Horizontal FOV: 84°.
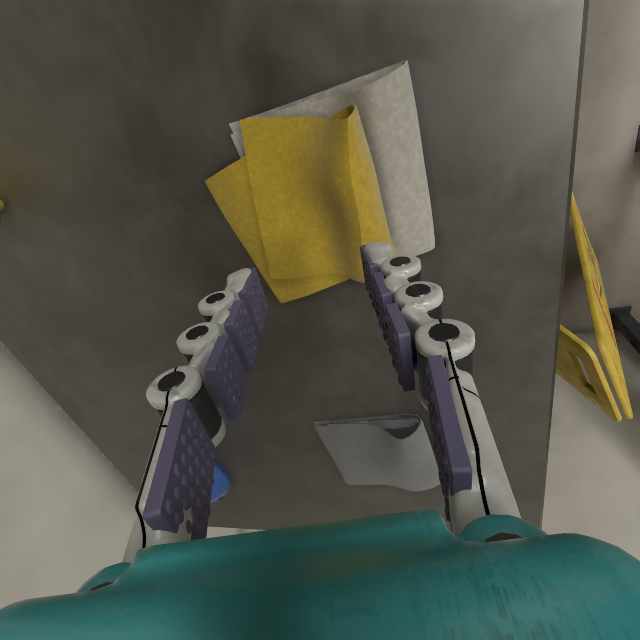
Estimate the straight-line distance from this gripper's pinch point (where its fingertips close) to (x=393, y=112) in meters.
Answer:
0.15

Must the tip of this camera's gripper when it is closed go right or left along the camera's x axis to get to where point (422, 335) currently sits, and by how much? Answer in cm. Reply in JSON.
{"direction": "right", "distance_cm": 3.0}

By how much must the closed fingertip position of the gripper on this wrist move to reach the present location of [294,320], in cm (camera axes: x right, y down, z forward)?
(-2.2, 1.0, 20.6)

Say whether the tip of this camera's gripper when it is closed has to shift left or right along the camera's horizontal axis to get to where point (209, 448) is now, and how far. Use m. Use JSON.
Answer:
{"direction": "left", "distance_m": 0.027}

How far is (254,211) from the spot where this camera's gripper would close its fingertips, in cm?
16.8

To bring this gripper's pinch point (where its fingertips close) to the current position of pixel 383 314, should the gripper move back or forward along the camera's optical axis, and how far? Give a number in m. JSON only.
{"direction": "back", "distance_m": 0.028}

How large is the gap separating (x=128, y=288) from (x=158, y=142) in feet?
0.52

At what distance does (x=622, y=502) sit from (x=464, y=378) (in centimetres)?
101.5

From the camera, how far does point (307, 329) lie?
35.9cm

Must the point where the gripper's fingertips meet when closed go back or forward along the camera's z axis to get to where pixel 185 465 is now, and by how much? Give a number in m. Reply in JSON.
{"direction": "back", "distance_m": 0.068}

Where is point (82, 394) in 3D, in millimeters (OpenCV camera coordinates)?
(-335, 105, 498)

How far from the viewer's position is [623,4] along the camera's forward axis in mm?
779

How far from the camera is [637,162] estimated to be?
93.3 cm

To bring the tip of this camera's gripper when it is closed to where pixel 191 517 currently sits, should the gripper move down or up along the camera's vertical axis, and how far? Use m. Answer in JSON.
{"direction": "down", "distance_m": 0.053}

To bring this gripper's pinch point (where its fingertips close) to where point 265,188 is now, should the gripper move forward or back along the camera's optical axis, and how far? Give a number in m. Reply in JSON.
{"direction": "forward", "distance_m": 0.123}

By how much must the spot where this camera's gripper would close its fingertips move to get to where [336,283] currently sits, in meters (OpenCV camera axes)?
(0.018, -0.023, 0.168)

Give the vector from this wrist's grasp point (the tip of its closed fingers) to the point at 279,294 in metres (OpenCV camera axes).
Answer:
(-0.035, -0.015, 0.188)

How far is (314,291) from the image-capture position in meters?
0.33

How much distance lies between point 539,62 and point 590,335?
4.243 feet

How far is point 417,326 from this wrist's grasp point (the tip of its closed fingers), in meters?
0.06
